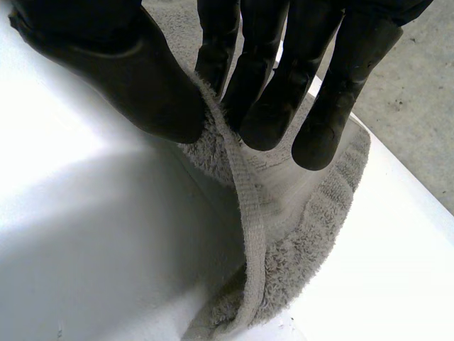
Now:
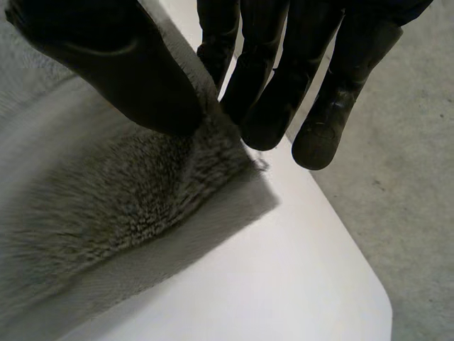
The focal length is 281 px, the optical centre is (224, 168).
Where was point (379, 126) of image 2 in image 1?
out of view
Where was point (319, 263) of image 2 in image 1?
out of view
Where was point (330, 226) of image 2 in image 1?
[451, 226]
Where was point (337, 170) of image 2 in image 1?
[443, 163]
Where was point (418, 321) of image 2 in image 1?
out of view
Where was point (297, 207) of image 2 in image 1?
[417, 207]
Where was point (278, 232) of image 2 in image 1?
[417, 236]
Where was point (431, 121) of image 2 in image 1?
out of view
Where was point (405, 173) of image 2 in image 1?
out of view
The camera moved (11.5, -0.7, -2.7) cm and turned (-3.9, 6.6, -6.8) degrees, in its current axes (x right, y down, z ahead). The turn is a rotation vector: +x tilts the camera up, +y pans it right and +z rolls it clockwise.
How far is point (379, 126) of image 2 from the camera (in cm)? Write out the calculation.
In image 1: out of view, so can't triangulate
Estimated depth ≈ 55.2 cm
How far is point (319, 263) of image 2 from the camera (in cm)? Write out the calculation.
In image 1: out of view, so can't triangulate
Estimated depth ≈ 45.4 cm
